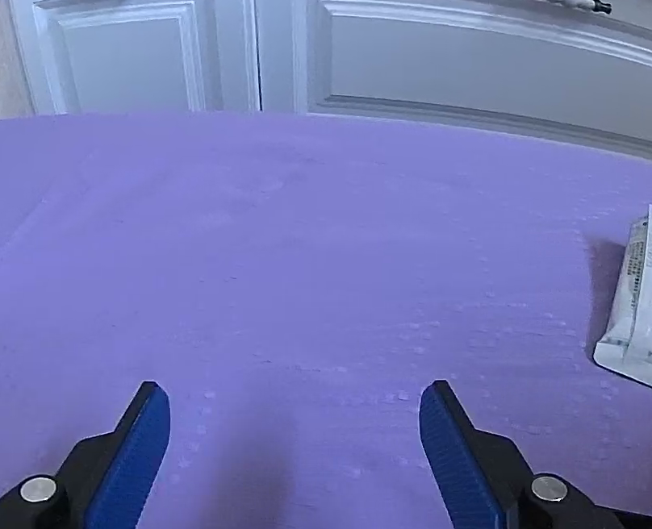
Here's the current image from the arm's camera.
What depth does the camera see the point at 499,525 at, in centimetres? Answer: It's about 7.0 cm away.
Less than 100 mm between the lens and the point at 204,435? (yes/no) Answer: no
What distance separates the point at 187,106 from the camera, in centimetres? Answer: Close to 65.9 cm.
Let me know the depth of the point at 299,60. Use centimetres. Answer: Depth: 61.6 cm.
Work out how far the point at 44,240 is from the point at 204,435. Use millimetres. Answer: Looks like 157 mm.
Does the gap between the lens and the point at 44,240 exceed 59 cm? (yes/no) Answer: no
